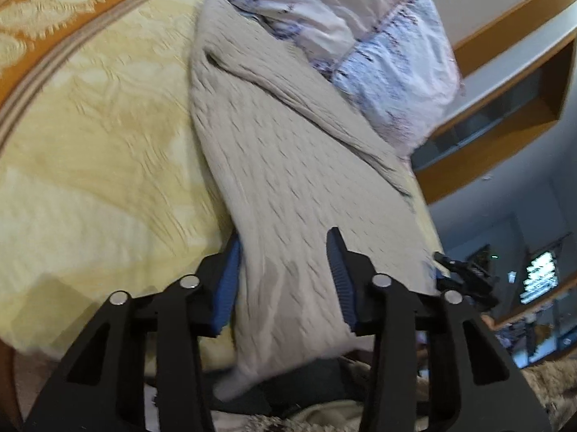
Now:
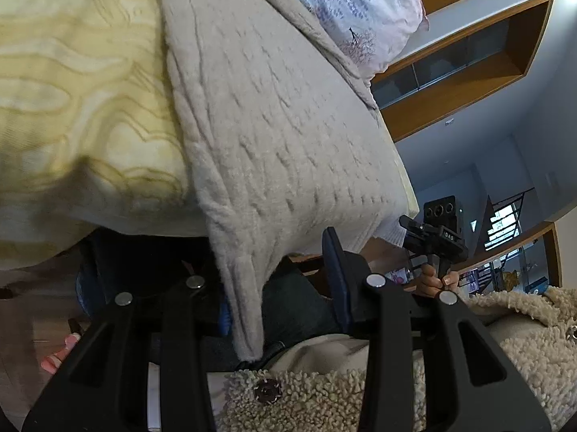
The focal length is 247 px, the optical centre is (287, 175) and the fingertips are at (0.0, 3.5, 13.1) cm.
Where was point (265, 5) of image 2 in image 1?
[303, 123]
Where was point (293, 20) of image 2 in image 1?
[332, 131]
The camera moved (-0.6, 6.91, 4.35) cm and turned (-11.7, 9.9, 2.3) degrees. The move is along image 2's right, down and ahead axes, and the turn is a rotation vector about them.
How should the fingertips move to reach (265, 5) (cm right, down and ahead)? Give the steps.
In image 1: (303, 123)
Lens distortion: too large to triangulate
Depth ≈ 20.5 cm
Right of the camera ≈ -2.2 cm
Down from the camera ≈ -17.2 cm
From the fingertips = (right, down, depth) − fingertips = (-2.2, -17.2, 20.5) − (0.0, 3.5, 13.1) = (-2.2, -20.7, 7.4) cm
Between the fingers? no
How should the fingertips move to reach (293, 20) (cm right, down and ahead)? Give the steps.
In image 1: (332, 131)
Lens distortion: too large to triangulate
Depth ≈ 26.0 cm
Right of the camera ≈ 0.8 cm
Down from the camera ≈ -19.1 cm
From the fingertips = (right, down, depth) − fingertips = (0.8, -19.1, 26.0) − (0.0, 3.5, 13.1) = (0.8, -22.6, 12.9) cm
Between the fingers? no
